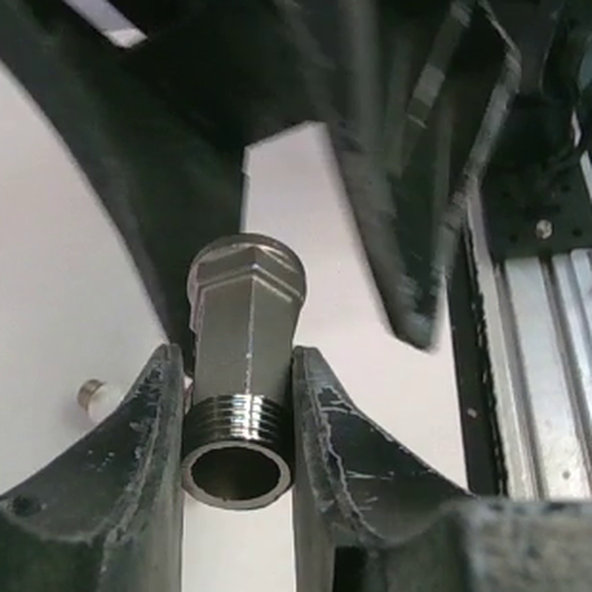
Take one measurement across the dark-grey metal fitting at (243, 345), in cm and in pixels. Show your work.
Actual size: about 5.5 cm
Edges: (238, 509), (248, 236)
Size in pixels = sqrt((248 - 238)^2 + (509 - 236)^2) = 273 px
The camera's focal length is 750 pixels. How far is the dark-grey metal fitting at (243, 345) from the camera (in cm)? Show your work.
Depth = focal length * actual size / size in pixels = 750 * 5.5 / 273 = 15.1 cm
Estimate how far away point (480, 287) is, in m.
0.486
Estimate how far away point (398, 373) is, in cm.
46.2
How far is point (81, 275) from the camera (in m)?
0.575
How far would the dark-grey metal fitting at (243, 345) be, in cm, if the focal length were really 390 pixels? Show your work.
Depth = focal length * actual size / size in pixels = 390 * 5.5 / 273 = 7.9 cm
